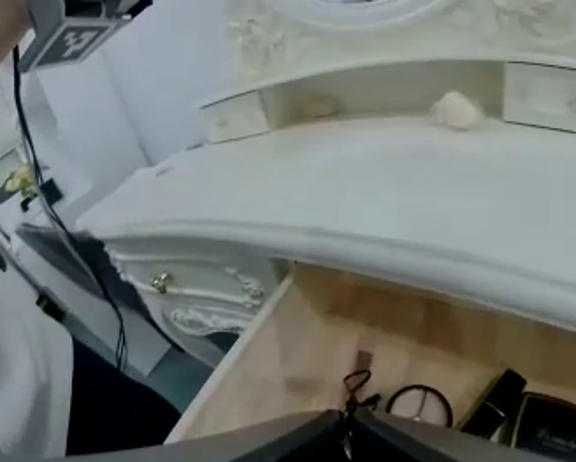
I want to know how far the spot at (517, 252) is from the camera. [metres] 0.097
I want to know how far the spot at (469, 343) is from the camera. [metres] 0.183
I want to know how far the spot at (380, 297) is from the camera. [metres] 0.264
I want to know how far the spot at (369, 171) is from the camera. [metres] 0.218
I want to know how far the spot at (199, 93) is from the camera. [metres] 0.752
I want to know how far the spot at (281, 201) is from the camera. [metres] 0.214
